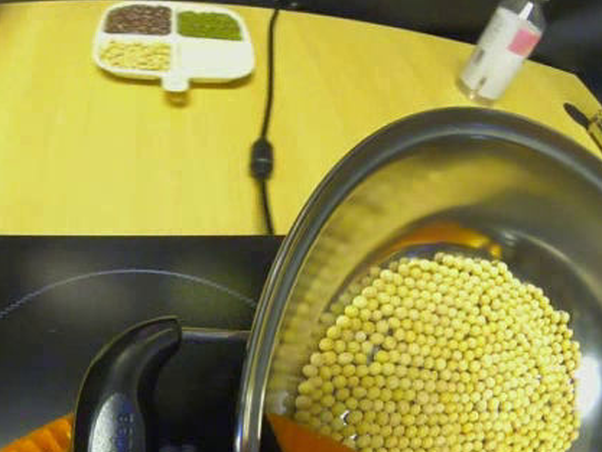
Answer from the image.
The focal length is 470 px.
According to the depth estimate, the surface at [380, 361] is 0.194 metres from the camera.
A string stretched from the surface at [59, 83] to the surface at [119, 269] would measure 0.245 metres.
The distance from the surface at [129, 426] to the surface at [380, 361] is 0.125 metres.
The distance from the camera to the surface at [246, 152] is 0.368 metres.
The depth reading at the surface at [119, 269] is 0.223 metres.
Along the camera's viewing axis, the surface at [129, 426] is 0.095 metres out.
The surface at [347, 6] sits 0.533 metres from the camera.
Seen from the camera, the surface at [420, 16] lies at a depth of 0.558 metres.
